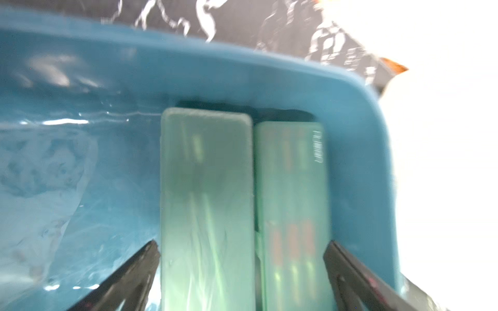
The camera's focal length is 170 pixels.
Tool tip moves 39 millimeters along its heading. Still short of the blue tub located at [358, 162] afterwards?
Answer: yes
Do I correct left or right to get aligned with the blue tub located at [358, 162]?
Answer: right
